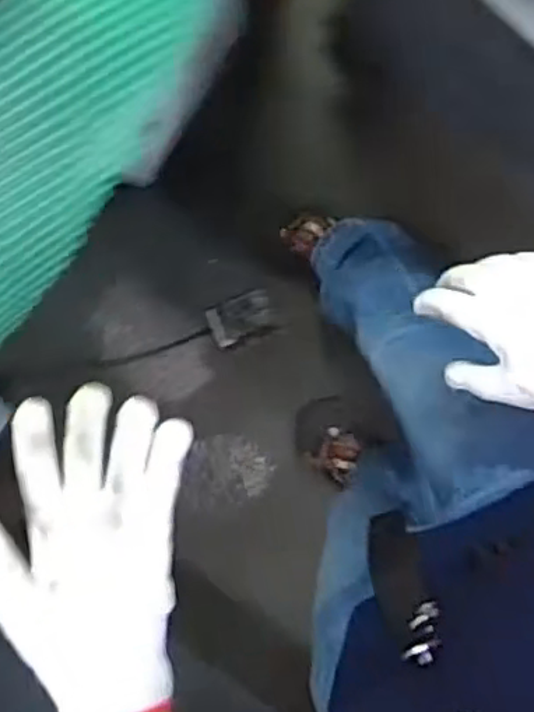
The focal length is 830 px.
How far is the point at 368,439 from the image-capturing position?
1411 millimetres

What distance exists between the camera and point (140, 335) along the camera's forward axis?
4.668ft

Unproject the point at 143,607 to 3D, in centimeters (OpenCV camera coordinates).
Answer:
(-7.3, 14.7, 50.0)

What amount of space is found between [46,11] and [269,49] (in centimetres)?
74.2

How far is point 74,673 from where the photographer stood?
1.575 ft

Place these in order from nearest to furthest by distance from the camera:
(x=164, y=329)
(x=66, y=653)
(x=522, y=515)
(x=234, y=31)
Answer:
(x=66, y=653)
(x=522, y=515)
(x=234, y=31)
(x=164, y=329)

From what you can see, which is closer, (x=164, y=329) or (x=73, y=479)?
(x=73, y=479)

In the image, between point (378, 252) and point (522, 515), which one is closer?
point (522, 515)

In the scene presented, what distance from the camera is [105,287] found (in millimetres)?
1389

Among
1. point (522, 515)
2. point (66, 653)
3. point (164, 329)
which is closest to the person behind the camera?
point (66, 653)

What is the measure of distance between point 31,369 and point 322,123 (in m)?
0.64

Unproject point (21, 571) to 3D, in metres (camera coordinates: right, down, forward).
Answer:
(-0.138, 0.120, 0.468)

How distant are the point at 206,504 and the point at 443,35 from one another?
34.32 inches

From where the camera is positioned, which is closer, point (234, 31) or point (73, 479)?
point (73, 479)

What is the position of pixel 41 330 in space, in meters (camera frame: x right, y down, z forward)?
(-0.380, -0.041, 1.371)

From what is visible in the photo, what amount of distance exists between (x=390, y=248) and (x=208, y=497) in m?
0.54

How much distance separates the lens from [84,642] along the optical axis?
48.3 cm

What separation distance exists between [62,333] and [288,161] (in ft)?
1.58

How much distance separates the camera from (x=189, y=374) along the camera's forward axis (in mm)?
1455

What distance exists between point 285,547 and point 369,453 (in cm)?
22.9

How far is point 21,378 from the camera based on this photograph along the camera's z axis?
1.37m

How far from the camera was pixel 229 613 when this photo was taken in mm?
1474

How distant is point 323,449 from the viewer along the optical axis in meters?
1.41
